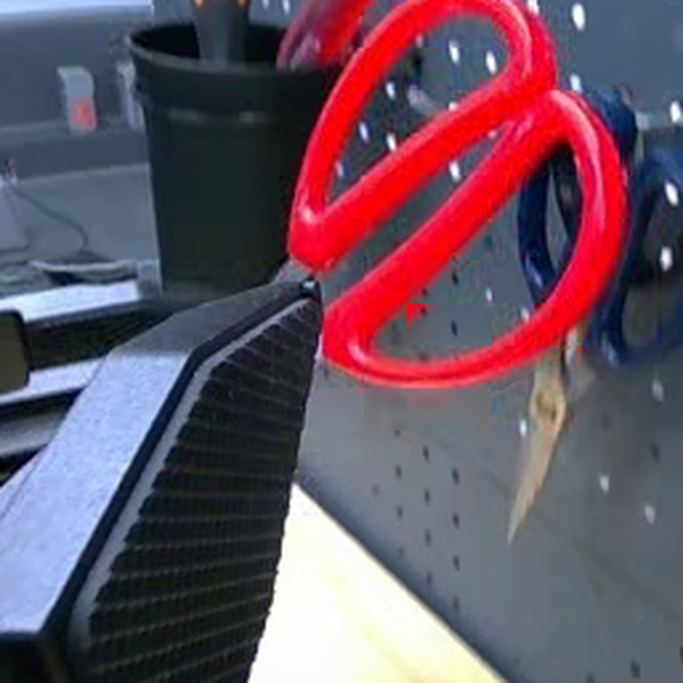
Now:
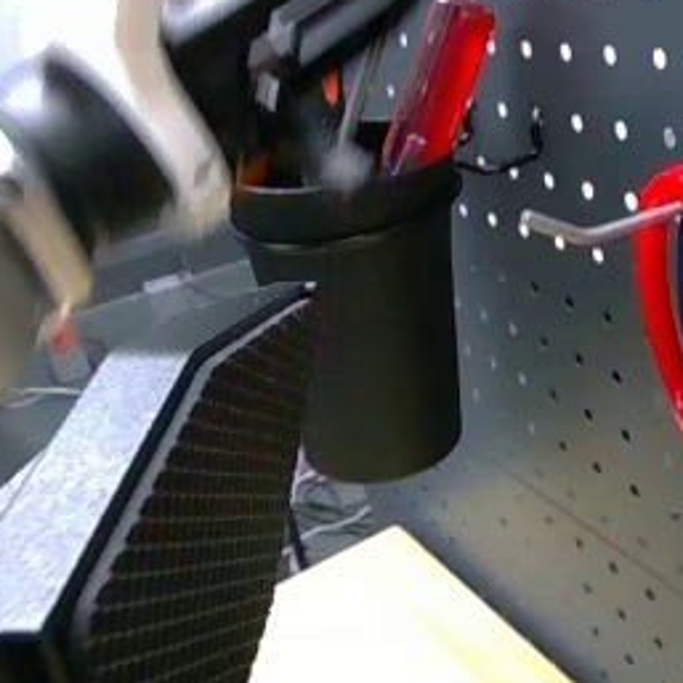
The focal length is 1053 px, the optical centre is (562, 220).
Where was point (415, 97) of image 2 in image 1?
[316, 7]
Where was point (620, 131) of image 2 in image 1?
[490, 64]
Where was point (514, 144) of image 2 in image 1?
[395, 66]
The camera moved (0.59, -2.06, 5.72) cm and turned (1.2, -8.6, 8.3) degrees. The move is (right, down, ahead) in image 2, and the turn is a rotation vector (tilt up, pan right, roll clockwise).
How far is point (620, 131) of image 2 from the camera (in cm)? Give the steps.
Match in image 1: (490, 64)
Lens distortion: small
Corrected for the turn = (490, 64) rotated by (-1.2, 8.6, -8.3) degrees = (628, 87)
Parallax in y = 87 - 131 = -44 px
Pixels from centre = 87 - 220 = -133 px
Depth = (focal length · move down - pixels from centre · move ahead) / parallax = (1053 · (-2.06) - (-133) · 5.72) / (-44) = (-2169.18 - (-760.76)) / (-44) = -1408.42 / (-44) = 32.0 cm
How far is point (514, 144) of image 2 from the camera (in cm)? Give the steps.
Match in image 1: (395, 66)
Lens distortion: small
Corrected for the turn = (395, 66) rotated by (-1.2, 8.6, -8.3) degrees = (536, 104)
Parallax in y = 104 - 144 = -40 px
Pixels from centre = 104 - 220 = -116 px
Depth = (focal length · move down - pixels from centre · move ahead) / parallax = (1053 · (-2.06) - (-116) · 5.72) / (-40) = (-2169.18 - (-663.52)) / (-40) = -1505.66 / (-40) = 37.6 cm
